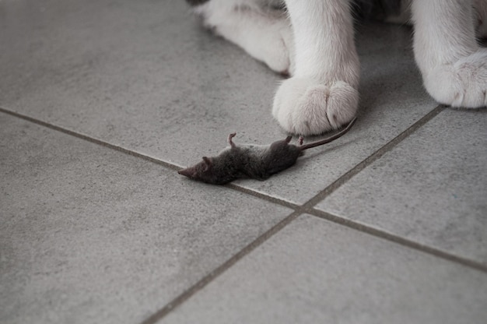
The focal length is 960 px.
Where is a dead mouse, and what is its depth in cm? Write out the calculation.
Location: (252, 160)
Edges: (177, 172), (353, 122)
Span in pixels = √((353 - 177)² + (172 - 122)²) = 183 px
Physical span ≈ 9.5 cm
Depth = focal length × physical span / span in pixels = 960 × 9.5 / 183 = 49.8 cm
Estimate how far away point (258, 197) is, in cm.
48.6
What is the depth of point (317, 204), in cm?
47.4
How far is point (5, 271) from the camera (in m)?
0.453
